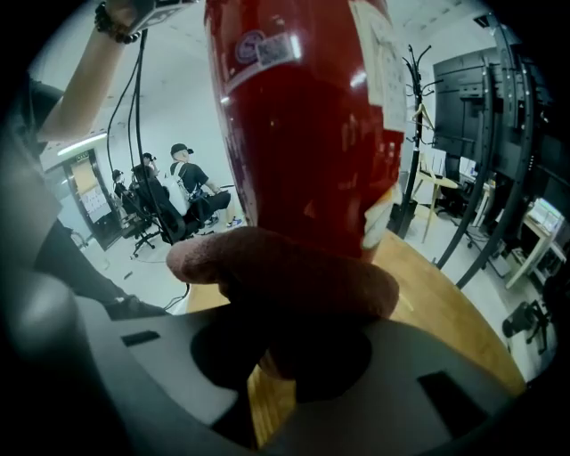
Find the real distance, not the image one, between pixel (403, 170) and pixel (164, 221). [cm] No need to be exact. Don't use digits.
Two hundred seventy-four centimetres
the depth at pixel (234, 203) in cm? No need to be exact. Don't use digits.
Two hundred four centimetres
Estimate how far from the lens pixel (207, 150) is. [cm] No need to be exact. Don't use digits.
One hundred eighty-six centimetres
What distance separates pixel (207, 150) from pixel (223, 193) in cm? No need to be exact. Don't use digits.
Ninety centimetres
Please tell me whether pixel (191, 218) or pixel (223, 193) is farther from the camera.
Pixel (223, 193)
